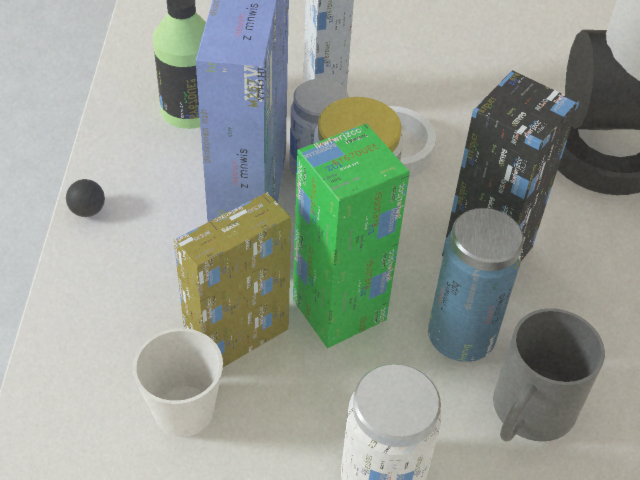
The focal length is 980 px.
### Which lies at a shorter distance from the camera: the surface at (302, 103) or the box at (514, 152)? Use a full sentence.
Between the surface at (302, 103) and the box at (514, 152), the one closer to the camera is the box at (514, 152).

### Which lies at a shorter distance from the camera: the surface at (189, 434) or the surface at (409, 208)? Use a full sentence.
Between the surface at (189, 434) and the surface at (409, 208), the one closer to the camera is the surface at (189, 434).

### Which lies at a shorter distance from the camera: the jar at (475, 283) or the surface at (530, 244)? Use a full sentence.
Between the jar at (475, 283) and the surface at (530, 244), the one closer to the camera is the jar at (475, 283).

### does the camera sit more than 1500 millimetres from the mug at (552, 357)
(Y/N)
N

### Measure how far the jar at (475, 283) and the box at (514, 152) are from each other. Use a full sentence.
Taking depth into account, the jar at (475, 283) and the box at (514, 152) are 123 millimetres apart.

### depth from camera for the surface at (542, 141)
Use a full sentence.
Measured from the camera, the surface at (542, 141) is 835 millimetres away.

### Tell me the distance from the viewpoint to the surface at (269, 291). Tell me briefly.
The depth of the surface at (269, 291) is 877 millimetres.

